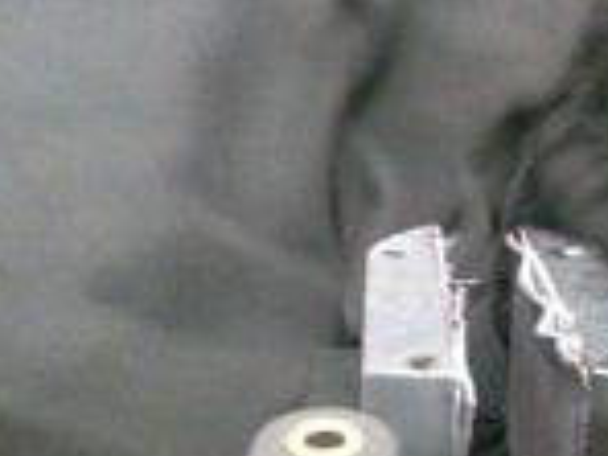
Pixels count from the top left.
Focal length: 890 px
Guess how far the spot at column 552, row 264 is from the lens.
4.2 inches
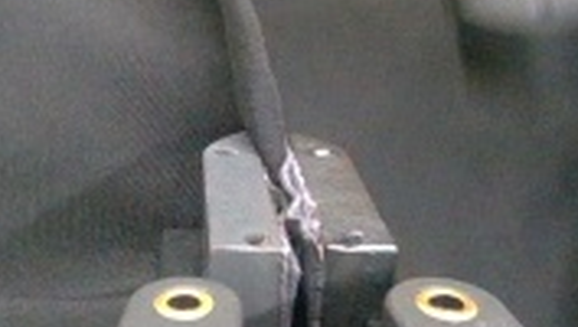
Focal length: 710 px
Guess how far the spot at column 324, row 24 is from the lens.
7.7 inches
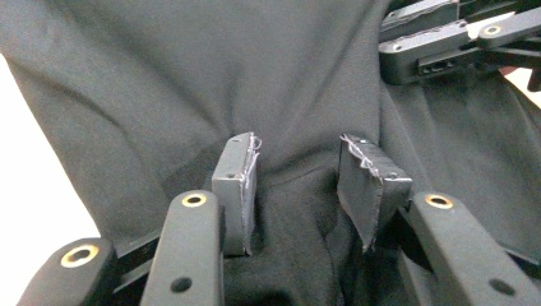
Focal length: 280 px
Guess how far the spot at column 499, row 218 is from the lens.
6.1 inches
